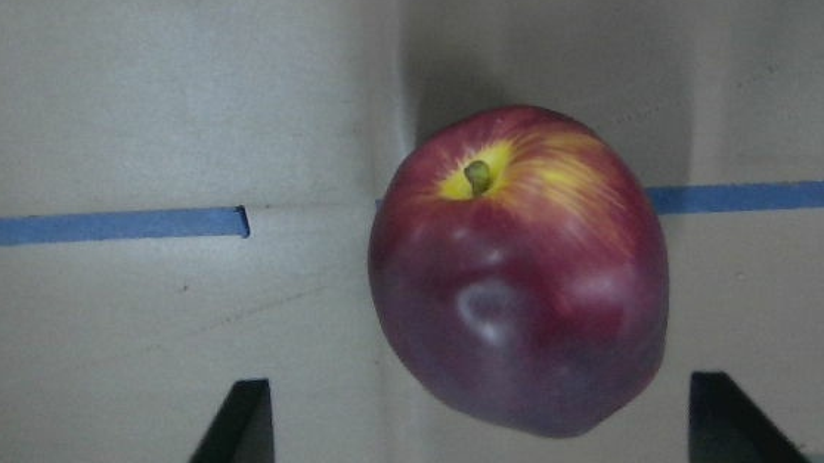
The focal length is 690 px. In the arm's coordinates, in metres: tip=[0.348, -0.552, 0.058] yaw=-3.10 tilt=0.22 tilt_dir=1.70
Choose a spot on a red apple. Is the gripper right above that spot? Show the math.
Red apple: at (519, 266)
Where the gripper would land: (475, 391)
Error right in the picture ~ 0.009 m
Error up in the picture ~ 0.033 m
Picture right, in the arm's axes = (cos(yaw), sin(yaw)) = (cos(-3.10), sin(-3.10)) = (-0.999, -0.042)
Picture up, in the arm's axes = (-sin(yaw), cos(yaw)) = (0.042, -0.999)
Move = error right * picture right + error up * picture up = 0.009 * (-0.999, -0.042) + 0.033 * (0.042, -0.999) = (-0.008, -0.033) m
Goal = tip + move = (0.348, -0.552) + (-0.008, -0.033) = (0.340, -0.585) m
Length of the move = sqrt((-0.008)**2 + (-0.033)**2) = 0.034 m
Lined up (within 0.02 m)? 0.034 >= 0.02, so no
